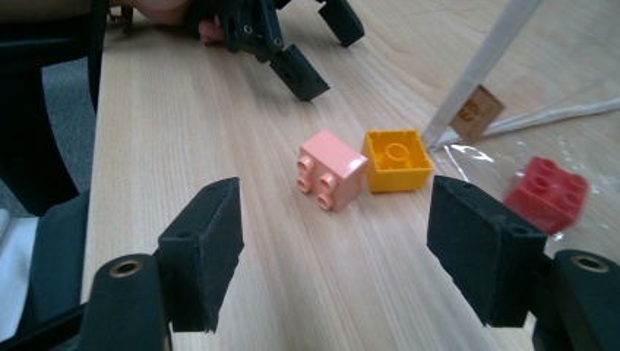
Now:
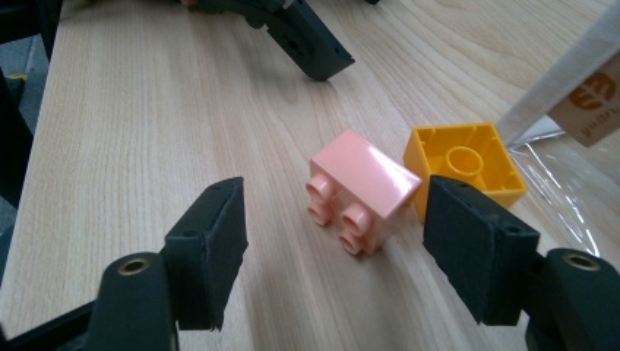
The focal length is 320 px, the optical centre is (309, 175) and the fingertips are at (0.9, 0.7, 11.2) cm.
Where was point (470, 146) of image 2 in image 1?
[401, 143]
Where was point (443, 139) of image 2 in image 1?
[385, 139]
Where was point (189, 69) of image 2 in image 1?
[208, 89]
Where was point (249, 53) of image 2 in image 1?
[253, 79]
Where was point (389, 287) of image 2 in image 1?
[349, 231]
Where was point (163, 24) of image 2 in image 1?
[186, 55]
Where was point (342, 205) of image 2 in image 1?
[320, 174]
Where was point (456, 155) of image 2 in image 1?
[392, 148]
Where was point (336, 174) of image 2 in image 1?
[316, 155]
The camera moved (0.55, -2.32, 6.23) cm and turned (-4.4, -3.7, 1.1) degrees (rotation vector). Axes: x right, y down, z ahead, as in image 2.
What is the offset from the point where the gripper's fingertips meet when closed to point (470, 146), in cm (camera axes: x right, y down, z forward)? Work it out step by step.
Same point in image 1: (401, 143)
Lens distortion: small
Without the rotation = (401, 143) rotated by (4.4, 3.7, -1.1) degrees = (424, 115)
Disparity in x = 424 - 470 = -46 px
Pixels from centre = 424 - 309 = 115 px
Depth = (focal length * move right - pixels from centre * move ahead) / disparity = (320 * 0.55 - 115 * 6.23) / (-46) = (176 - 716.45) / (-46) = -540.45 / (-46) = 11.7 cm
Right of the camera = (x - centre x) * depth / focal length = (470 - 309) * 11.7 / 320 = 5.9 cm
Down from the camera = (y - centre y) * depth / focal length = (146 - 175) * 11.7 / 320 = -1.1 cm
From the fingertips = (right, down, depth) - fingertips = (5.9, -1.1, 11.7) - (0.9, 0.7, 11.2) = (5.0, -1.8, 0.5) cm
Between the fingers? no
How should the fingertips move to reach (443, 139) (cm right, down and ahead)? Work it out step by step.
Same point in image 1: (385, 139)
Lens distortion: small
Without the rotation = (385, 139) rotated by (4.4, 3.7, -1.1) degrees = (407, 111)
Disparity in x = 407 - 443 = -36 px
Pixels from centre = 407 - 309 = 98 px
Depth = (focal length * move right - pixels from centre * move ahead) / disparity = (320 * 0.55 - 98 * 6.23) / (-36) = (176 - 610.54) / (-36) = -434.54 / (-36) = 12.1 cm
Right of the camera = (x - centre x) * depth / focal length = (443 - 309) * 12.1 / 320 = 5.1 cm
Down from the camera = (y - centre y) * depth / focal length = (139 - 175) * 12.1 / 320 = -1.4 cm
From the fingertips = (right, down, depth) - fingertips = (5.1, -1.4, 12.1) - (0.9, 0.7, 11.2) = (4.2, -2.1, 0.9) cm
Between the fingers? maybe
